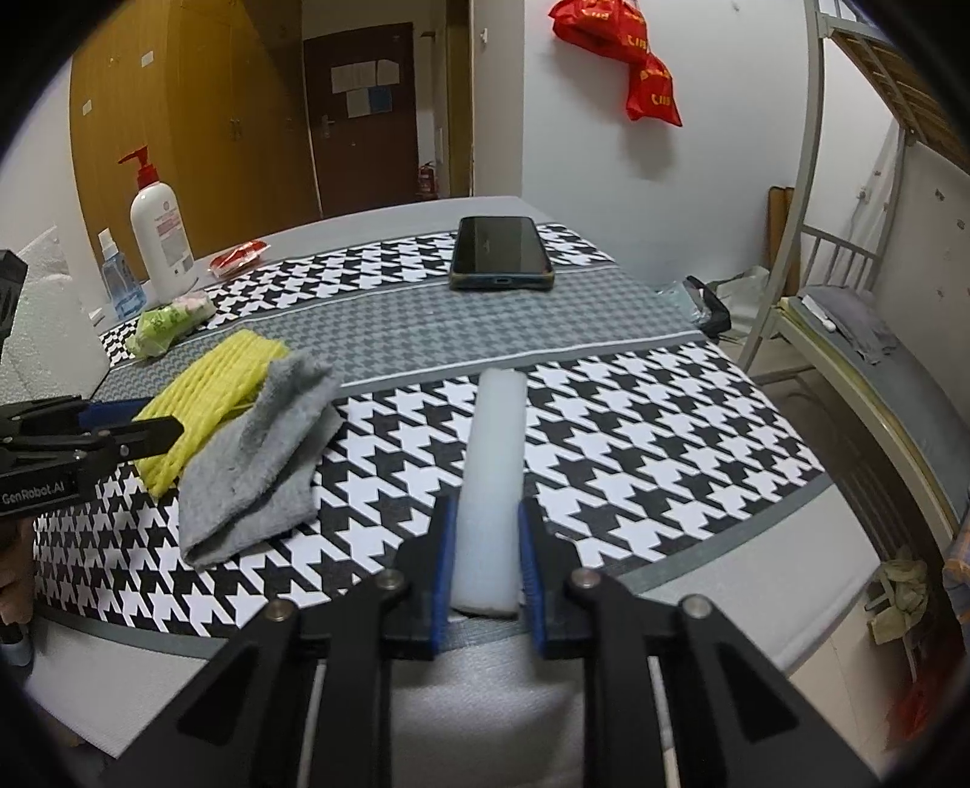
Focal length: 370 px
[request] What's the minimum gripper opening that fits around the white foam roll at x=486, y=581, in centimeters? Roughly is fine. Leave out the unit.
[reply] 2
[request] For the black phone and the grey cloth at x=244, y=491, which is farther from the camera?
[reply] black phone
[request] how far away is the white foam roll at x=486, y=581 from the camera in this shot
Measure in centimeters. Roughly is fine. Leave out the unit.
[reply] 11
